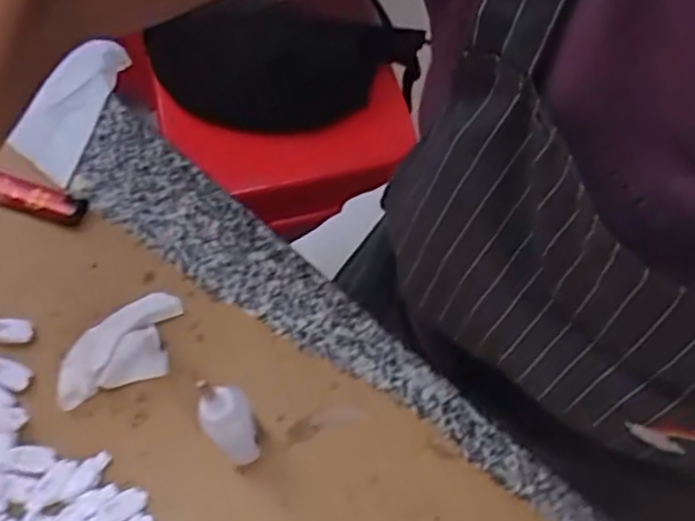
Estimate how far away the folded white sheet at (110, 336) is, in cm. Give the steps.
Edge pixels: (59, 406), (180, 300)
Actual span: about 8.7 cm
Apparent span = sqrt((180 - 59)^2 + (406 - 300)^2) = 161 px
Focal length: about 690 px
Depth = focal length * actual span / apparent span = 690 * 8.7 / 161 = 37.3 cm
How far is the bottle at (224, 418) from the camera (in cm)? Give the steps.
Edge pixels: (222, 386), (237, 465)
Actual span: about 3.8 cm
Apparent span = sqrt((237 - 222)^2 + (465 - 386)^2) = 80 px
Depth = focal length * actual span / apparent span = 690 * 3.8 / 80 = 32.8 cm
